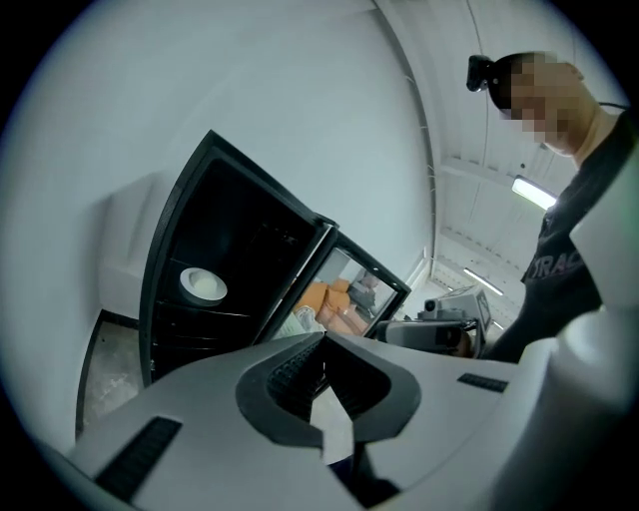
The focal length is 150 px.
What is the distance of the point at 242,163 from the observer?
9.36 inches

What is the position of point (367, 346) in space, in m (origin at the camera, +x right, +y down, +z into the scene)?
(0.027, 0.053, 0.078)

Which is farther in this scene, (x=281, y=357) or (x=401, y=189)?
(x=401, y=189)

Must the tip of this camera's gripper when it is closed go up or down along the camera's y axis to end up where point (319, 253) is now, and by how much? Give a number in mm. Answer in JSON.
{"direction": "up", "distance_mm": 62}

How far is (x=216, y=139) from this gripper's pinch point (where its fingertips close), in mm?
323

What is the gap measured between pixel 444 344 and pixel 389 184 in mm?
1612

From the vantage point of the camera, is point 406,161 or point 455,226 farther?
point 455,226

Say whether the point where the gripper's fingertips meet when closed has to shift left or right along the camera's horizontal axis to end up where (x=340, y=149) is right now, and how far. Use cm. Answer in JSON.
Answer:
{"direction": "right", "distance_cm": 12.5}

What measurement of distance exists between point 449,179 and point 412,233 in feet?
3.549

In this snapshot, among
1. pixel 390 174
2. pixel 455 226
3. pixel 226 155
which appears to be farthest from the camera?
pixel 455 226

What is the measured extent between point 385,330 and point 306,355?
9.3 centimetres

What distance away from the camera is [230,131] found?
1.564 ft

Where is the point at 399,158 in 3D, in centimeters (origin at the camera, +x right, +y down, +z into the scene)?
(82.4, -102.9, 130.7)

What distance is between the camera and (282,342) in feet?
0.300

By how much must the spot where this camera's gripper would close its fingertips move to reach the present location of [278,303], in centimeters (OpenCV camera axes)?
(-13.5, 8.8, 31.7)

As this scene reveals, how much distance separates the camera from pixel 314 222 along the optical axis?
1.354 ft

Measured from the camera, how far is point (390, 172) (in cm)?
130.5

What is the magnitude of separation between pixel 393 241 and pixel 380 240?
39.0 cm

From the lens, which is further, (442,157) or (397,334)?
(442,157)

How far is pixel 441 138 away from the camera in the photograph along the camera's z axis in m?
1.318

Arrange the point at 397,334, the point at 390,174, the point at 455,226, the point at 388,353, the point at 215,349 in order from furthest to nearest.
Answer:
the point at 455,226 → the point at 390,174 → the point at 215,349 → the point at 397,334 → the point at 388,353

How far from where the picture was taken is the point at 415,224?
229.8 cm

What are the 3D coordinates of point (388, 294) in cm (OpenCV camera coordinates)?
(24.5, 14.0, 50.8)

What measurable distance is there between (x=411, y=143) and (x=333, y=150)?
122.5 cm

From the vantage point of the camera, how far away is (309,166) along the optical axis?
80.5 centimetres

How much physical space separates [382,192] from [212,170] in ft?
4.855

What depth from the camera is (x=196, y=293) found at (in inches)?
13.19
